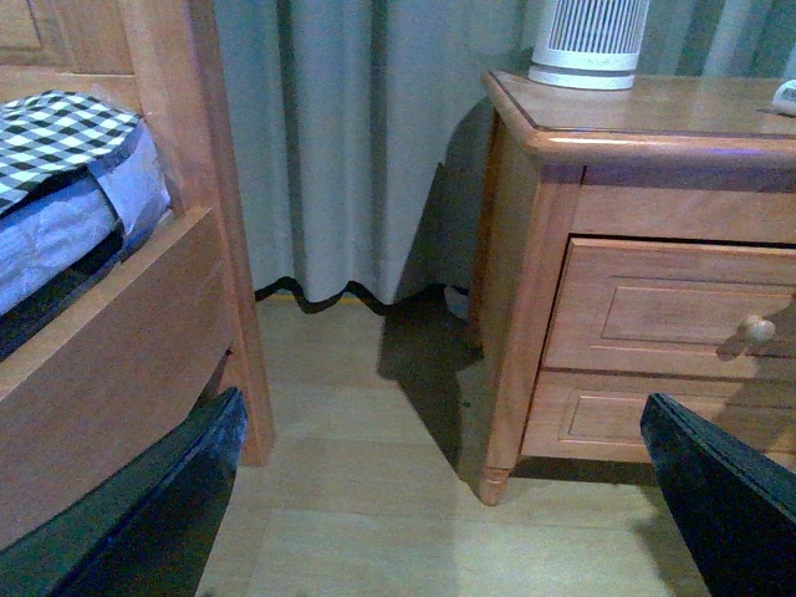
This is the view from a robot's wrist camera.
Measured at the fingertips, my distance to the drawer near x=642, y=307 is 17 in.
